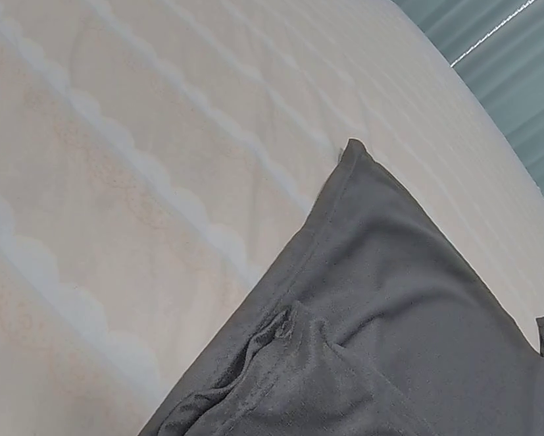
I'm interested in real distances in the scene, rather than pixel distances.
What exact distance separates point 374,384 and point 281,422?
0.219 feet

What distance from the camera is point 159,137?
204mm

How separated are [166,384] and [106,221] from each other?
8.1 cm

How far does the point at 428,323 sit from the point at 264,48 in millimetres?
304

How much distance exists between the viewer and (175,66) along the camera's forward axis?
0.823 feet

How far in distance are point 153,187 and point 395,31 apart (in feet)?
2.860

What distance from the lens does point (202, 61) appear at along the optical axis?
0.893ft

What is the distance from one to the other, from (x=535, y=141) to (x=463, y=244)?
1.381m

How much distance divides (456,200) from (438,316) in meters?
0.219

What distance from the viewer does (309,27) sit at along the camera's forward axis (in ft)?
1.463

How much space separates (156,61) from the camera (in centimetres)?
24.2

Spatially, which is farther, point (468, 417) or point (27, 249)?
point (468, 417)

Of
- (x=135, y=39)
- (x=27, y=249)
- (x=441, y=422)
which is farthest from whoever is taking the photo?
(x=135, y=39)

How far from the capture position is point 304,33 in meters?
0.424

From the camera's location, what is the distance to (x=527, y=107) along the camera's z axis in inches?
48.93

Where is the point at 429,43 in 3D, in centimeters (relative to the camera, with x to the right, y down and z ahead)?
(52.4, -63.2, 108.5)

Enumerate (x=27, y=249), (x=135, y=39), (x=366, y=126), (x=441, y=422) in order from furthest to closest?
(x=366, y=126) → (x=135, y=39) → (x=441, y=422) → (x=27, y=249)

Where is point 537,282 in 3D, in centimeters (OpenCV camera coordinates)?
(48.1, 9.9, 50.0)

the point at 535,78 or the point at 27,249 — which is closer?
the point at 27,249

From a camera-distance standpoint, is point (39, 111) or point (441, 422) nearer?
point (39, 111)

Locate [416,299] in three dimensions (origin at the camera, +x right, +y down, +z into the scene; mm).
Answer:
(115, 62, 250)

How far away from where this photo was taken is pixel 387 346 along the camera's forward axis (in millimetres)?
205

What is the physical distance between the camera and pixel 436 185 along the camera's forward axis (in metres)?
0.398
